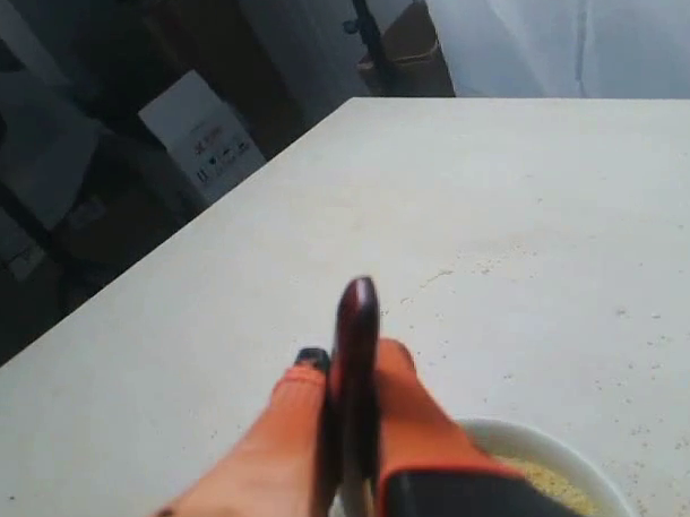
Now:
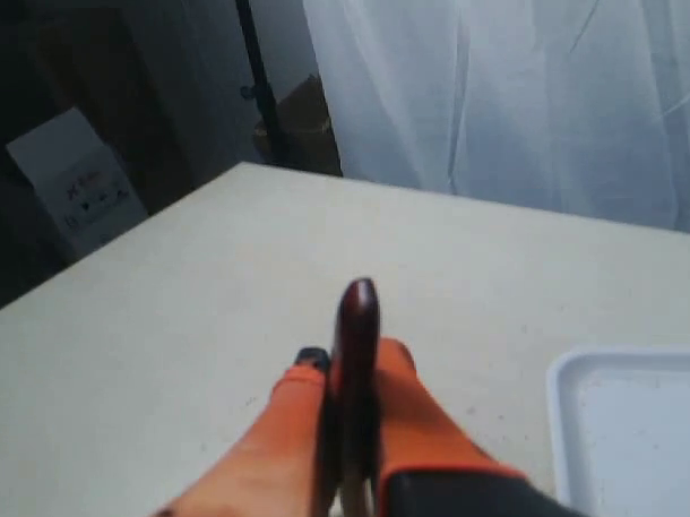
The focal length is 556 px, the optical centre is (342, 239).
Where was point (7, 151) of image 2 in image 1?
[139, 118]
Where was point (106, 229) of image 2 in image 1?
[233, 181]
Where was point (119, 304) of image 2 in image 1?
[251, 245]
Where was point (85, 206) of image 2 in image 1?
[212, 160]
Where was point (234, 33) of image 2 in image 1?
out of view
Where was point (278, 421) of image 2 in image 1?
on the gripper
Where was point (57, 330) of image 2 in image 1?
[201, 272]
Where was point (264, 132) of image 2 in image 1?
[370, 65]
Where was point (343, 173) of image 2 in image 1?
[455, 93]
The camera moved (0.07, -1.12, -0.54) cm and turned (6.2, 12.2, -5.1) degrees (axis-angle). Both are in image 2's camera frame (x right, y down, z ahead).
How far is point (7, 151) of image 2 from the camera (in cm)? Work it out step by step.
Match in image 1: (139, 118)
Lens distortion: small
With the camera's turn undone = (139, 118) rotated by (-6.2, -12.2, 5.1) degrees = (8, 146)
Shift in y = 146 - 151 = -5 px, too small to triangulate
Estimated depth ≈ 122.1 cm
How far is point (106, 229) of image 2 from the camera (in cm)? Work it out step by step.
Match in image 1: (233, 181)
Lens distortion: small
With the camera's turn undone = (233, 181) rotated by (-6.2, -12.2, 5.1) degrees = (107, 224)
Shift in y = 224 - 229 = -5 px, too small to triangulate
Estimated depth ≈ 139.8 cm
